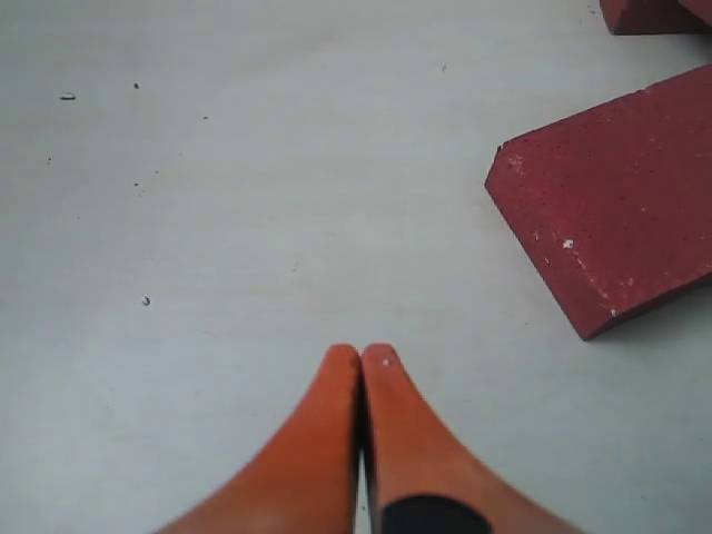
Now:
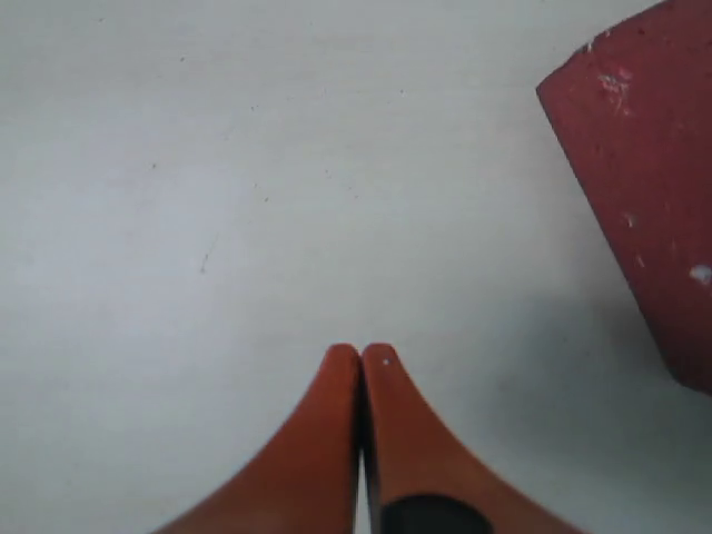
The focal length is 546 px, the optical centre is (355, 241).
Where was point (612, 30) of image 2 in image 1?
[512, 140]
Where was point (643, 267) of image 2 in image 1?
[548, 263]
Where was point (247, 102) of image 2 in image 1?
[325, 187]
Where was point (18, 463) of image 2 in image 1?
[162, 383]
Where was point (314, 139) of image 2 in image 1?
[361, 205]
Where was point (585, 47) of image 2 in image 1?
[499, 147]
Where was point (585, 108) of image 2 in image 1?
[506, 178]
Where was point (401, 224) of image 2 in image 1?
[410, 250]
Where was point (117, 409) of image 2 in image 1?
[231, 351]
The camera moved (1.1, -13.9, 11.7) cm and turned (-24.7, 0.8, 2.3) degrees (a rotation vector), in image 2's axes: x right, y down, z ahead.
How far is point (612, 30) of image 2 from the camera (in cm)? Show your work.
Match in image 1: (512, 140)
Lens distortion: small
With the camera's turn undone = (512, 140) rotated by (24.7, -0.8, -2.3) degrees = (525, -151)
Shift in y = -151 - 30 = -181 px
Pixels from centre = -151 - 241 = -392 px
Depth = (focal length · move down - pixels from centre · move ahead) / shift = (546 · (-13.9) - (-392) · 11.7) / (-181) = (-7589.4 - (-4586.4)) / (-181) = -3003 / (-181) = 16.6 cm
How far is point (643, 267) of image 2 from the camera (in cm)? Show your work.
Match in image 1: (548, 263)
Lens distortion: small
With the camera's turn undone = (548, 263) rotated by (24.7, -0.8, -2.3) degrees = (551, 8)
Shift in y = 8 - 267 = -259 px
Pixels from centre = 8 - 241 = -233 px
Depth = (focal length · move down - pixels from centre · move ahead) / shift = (546 · (-13.9) - (-233) · 11.7) / (-259) = (-7589.4 - (-2726.1)) / (-259) = -4863.3 / (-259) = 18.8 cm
